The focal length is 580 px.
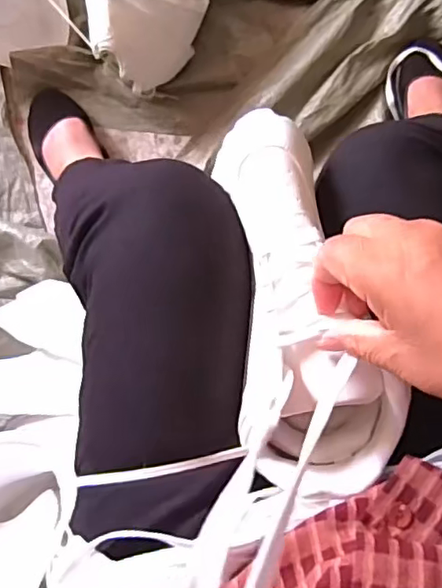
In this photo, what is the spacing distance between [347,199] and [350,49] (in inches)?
21.05

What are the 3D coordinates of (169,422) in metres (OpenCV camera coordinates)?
(-0.031, 0.077, 0.360)

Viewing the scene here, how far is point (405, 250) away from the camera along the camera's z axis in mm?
262

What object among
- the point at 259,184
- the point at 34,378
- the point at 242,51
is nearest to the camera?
the point at 259,184

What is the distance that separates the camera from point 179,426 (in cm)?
35.8

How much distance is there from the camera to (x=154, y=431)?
0.362m

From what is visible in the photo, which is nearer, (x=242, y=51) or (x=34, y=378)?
(x=34, y=378)

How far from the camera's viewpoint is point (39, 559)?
505 mm

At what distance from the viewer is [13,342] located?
0.741 meters

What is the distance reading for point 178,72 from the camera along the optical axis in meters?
0.832

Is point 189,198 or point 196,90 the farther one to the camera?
point 196,90

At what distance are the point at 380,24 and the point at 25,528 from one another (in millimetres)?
773

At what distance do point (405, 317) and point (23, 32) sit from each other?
787mm

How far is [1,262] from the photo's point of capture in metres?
0.827

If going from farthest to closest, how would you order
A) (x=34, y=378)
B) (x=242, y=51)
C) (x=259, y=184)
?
(x=242, y=51) → (x=34, y=378) → (x=259, y=184)

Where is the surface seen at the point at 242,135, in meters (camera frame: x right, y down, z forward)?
(0.015, -0.110, 0.391)

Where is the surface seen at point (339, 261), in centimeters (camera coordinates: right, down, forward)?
(5.9, -1.7, 28.6)

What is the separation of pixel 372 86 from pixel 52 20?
476 millimetres

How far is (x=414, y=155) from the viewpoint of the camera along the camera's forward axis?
38.4 centimetres

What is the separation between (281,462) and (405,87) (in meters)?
0.640

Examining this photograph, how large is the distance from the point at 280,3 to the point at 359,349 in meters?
0.715

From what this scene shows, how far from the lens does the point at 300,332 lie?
0.342m
